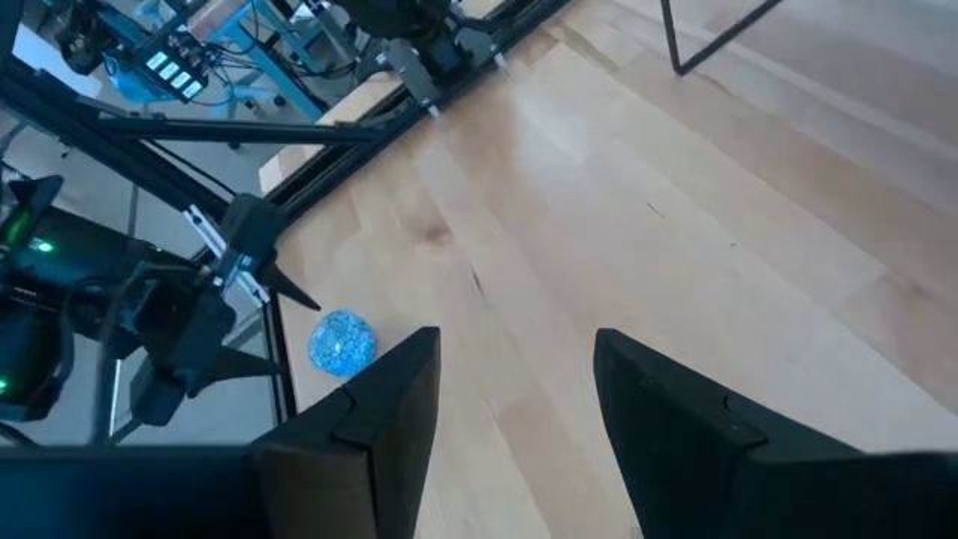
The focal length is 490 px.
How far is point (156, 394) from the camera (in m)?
0.35
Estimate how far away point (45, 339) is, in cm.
30.9
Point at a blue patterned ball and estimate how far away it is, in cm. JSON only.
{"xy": [345, 339], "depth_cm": 46.0}
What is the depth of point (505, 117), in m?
0.57
